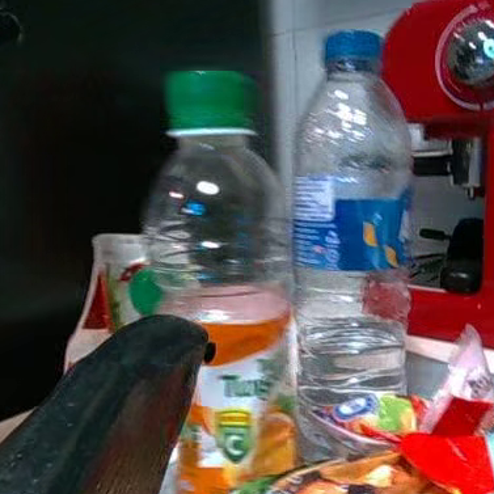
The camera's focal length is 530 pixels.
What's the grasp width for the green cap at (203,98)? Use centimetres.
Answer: Somewhere near 2.0 cm.
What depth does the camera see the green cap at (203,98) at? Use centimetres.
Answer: It's roughly 19.7 cm from the lens.
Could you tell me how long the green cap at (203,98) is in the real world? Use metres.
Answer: It's 0.034 m long.
